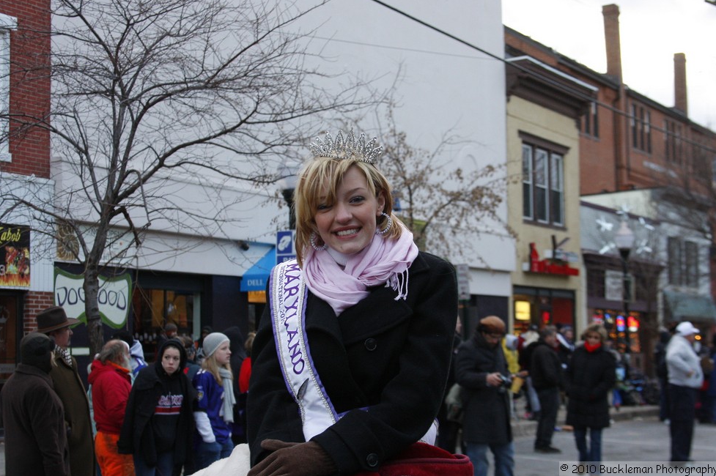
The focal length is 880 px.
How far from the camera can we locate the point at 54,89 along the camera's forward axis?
10183mm

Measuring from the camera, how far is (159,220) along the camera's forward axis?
15.3 meters

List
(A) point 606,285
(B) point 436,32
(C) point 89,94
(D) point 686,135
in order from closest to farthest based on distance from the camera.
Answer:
(C) point 89,94 < (B) point 436,32 < (A) point 606,285 < (D) point 686,135

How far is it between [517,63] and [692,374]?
16181 mm

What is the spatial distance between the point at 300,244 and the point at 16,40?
814 centimetres

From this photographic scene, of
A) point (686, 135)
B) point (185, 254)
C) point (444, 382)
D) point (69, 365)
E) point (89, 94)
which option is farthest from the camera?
point (686, 135)

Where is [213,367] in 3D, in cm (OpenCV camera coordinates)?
(-149, 134, 911)

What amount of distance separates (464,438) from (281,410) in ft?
22.3

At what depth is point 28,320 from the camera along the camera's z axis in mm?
13641

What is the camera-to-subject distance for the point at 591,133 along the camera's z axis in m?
32.6

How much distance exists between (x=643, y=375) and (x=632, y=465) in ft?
38.3

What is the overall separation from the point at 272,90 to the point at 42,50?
2497 mm

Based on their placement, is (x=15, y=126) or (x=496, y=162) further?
(x=496, y=162)

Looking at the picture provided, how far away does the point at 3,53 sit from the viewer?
1039cm

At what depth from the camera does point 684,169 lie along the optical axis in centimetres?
3262

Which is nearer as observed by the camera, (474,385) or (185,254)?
(474,385)

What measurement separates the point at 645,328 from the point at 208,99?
946 inches

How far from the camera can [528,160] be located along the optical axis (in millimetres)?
26325

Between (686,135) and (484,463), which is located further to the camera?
(686,135)

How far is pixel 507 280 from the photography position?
25426 millimetres

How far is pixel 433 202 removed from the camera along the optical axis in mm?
19952

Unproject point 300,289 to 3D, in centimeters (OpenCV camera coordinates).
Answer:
(-18, 16, 272)

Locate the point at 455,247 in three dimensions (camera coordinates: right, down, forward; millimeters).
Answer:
(2448, 230, 22142)
